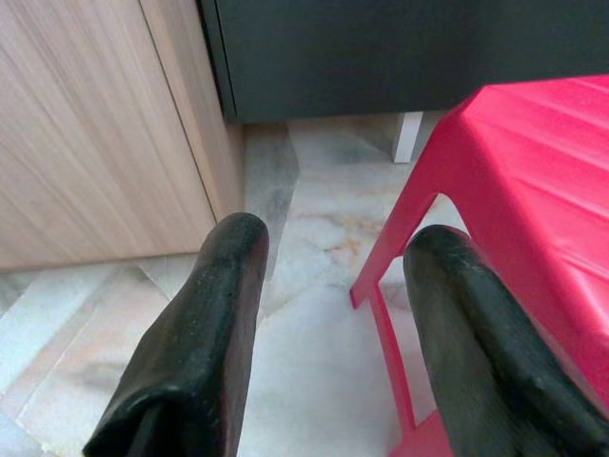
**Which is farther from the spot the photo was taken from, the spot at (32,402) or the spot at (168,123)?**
the spot at (32,402)

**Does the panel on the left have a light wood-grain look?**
Yes, the panel on the left has a light wood-grain look.

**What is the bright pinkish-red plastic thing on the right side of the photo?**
It looks like a plastic stool.

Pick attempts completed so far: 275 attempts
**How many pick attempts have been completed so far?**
So far, 275 pick attempts have been completed.

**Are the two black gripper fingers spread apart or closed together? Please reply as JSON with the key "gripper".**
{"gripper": "spread apart"}

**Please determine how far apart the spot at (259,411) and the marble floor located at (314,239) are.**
about 334 mm

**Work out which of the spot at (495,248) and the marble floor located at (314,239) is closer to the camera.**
the spot at (495,248)

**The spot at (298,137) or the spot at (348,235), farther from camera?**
the spot at (298,137)

